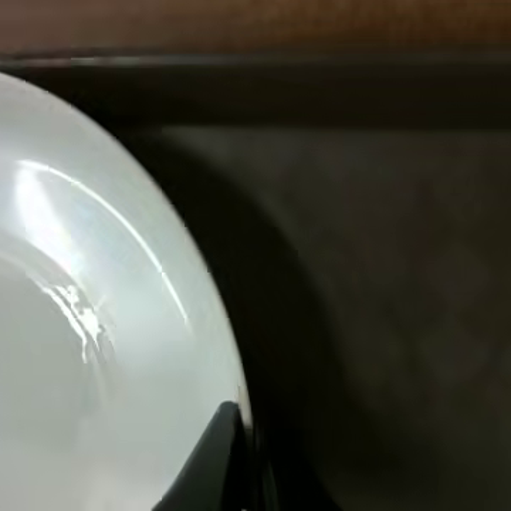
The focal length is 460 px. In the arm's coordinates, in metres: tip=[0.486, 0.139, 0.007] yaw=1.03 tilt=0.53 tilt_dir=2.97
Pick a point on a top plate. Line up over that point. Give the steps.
Top plate: at (20, 374)
Where the gripper would land: (259, 407)
Error right in the picture ≈ -0.064 m
Error up in the picture ≈ 0.005 m
Picture right, in the arm's axes = (cos(yaw), sin(yaw)) = (cos(1.03), sin(1.03)) = (0.515, 0.857)
Picture up, in the arm's axes = (-sin(yaw), cos(yaw)) = (-0.857, 0.515)
Move = error right × picture right + error up × picture up = -0.064 × (0.515, 0.857) + 0.005 × (-0.857, 0.515) = (-0.037, -0.052) m
Target = tip + move = (0.486, 0.139) + (-0.037, -0.052) = (0.449, 0.087) m
Distance to move = √((-0.037)² + (-0.052)²) = 0.064 m
Already lined up (within 0.02 m)? 0.064 ≥ 0.02, so no
